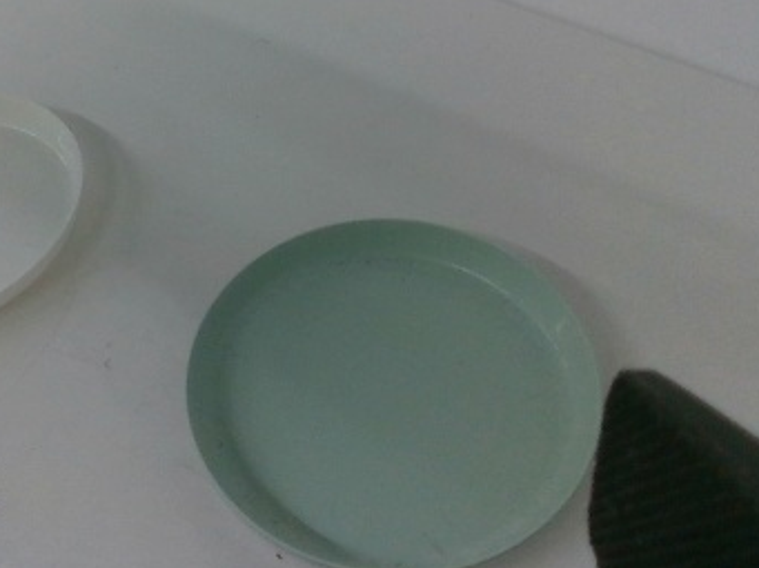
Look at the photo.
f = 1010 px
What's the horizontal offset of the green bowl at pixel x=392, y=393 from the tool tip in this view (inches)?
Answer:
right 2.6 inches
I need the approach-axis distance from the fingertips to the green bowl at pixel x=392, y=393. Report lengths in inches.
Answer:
~12.3 inches
